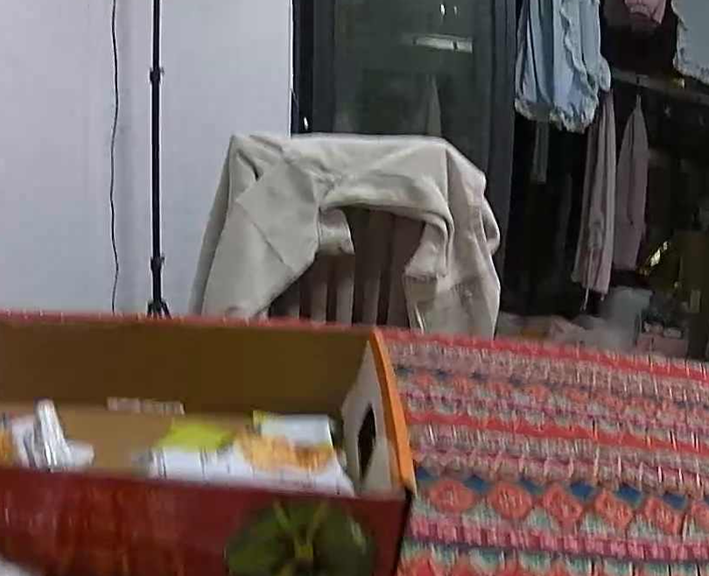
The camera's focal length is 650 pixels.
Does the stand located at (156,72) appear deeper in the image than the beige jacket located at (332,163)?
yes

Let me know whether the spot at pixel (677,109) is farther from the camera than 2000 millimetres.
yes

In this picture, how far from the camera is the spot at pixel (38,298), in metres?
1.462 metres.

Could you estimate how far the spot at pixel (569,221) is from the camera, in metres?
Looks like 3.260 metres.

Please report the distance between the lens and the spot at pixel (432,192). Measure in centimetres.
Maybe 119.6 centimetres.

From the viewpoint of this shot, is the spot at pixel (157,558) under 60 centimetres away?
yes

